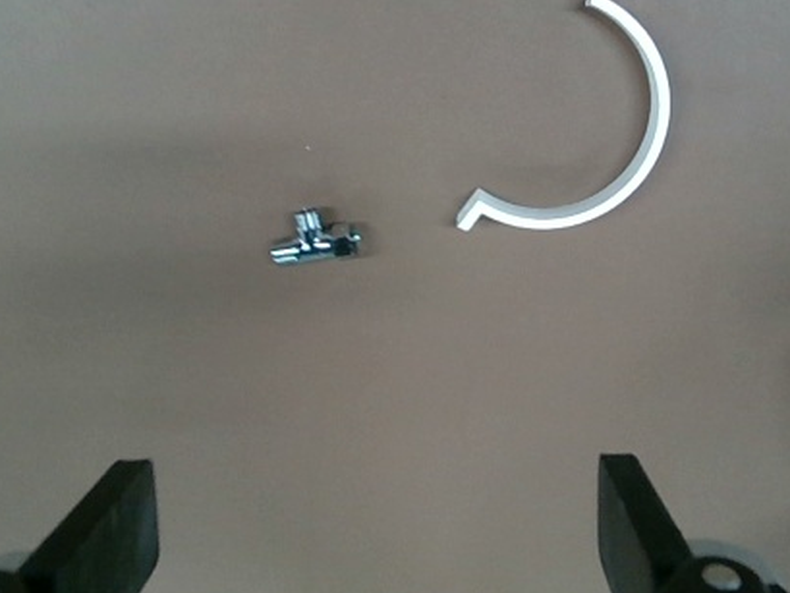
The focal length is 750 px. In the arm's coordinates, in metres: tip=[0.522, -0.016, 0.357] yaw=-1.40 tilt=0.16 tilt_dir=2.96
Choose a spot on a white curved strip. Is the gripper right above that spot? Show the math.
White curved strip: at (485, 205)
Spot straight below the gripper: (442, 154)
Error right in the picture ≈ 0.029 m
Error up in the picture ≈ -0.032 m
Picture right, in the arm's axes = (cos(yaw), sin(yaw)) = (cos(-1.40), sin(-1.40)) = (0.170, -0.985)
Picture up, in the arm's axes = (-sin(yaw), cos(yaw)) = (0.985, 0.170)
Move = error right × picture right + error up × picture up = 0.029 × (0.170, -0.985) + (-0.032) × (0.985, 0.170) = (-0.027, -0.034) m
Goal = tip + move = (0.522, -0.016) + (-0.027, -0.034) = (0.495, -0.050) m
Distance to move = √((-0.027)² + (-0.034)²) = 0.043 m
Lined up (within 0.02 m)? 0.043 ≥ 0.02, so no
